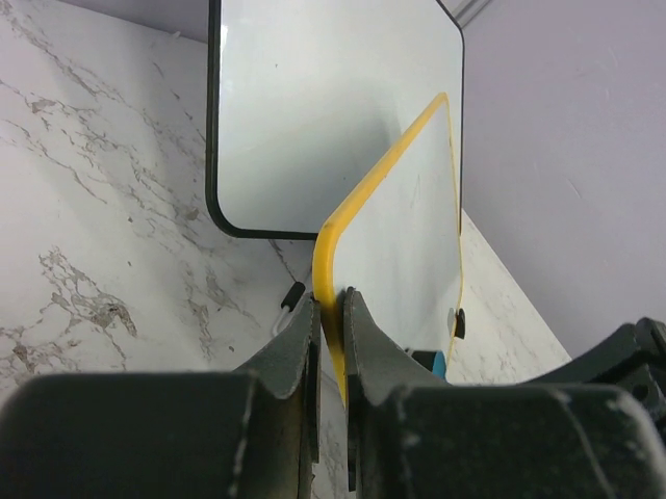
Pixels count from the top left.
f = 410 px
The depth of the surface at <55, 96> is 27 cm.
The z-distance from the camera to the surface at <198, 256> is 28 cm.
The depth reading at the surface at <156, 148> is 31 cm.
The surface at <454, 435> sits 3 cm from the camera.
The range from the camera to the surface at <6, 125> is 24 cm.
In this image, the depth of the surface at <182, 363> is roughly 23 cm.
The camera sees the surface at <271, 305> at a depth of 30 cm.
